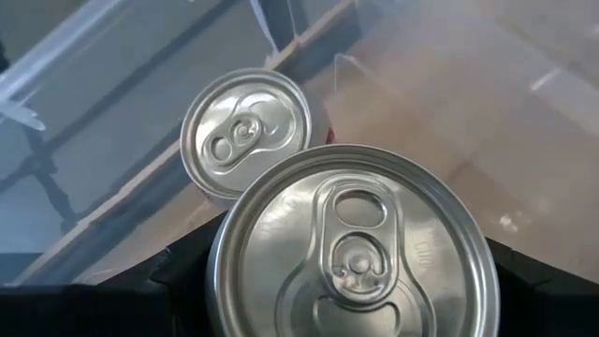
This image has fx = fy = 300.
How far would my fingertips travel in a straight line to get to the silver can seen at (351, 245), in millimeters?
36 millimeters
